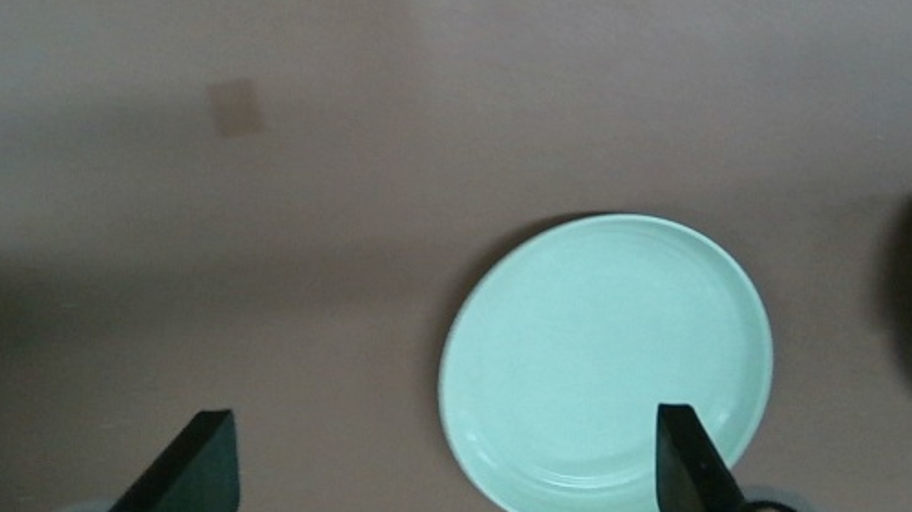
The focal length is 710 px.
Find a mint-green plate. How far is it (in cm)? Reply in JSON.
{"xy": [613, 317], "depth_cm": 42.5}
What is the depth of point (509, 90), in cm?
40.3
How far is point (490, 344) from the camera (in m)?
0.41
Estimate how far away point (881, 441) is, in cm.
47.8
